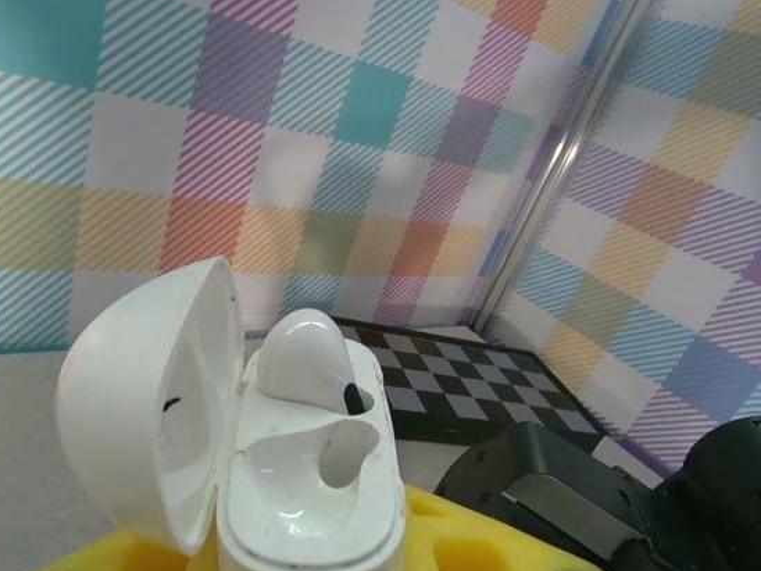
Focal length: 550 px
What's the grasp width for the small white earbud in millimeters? 13
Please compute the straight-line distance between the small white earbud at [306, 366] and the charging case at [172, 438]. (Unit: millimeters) 21
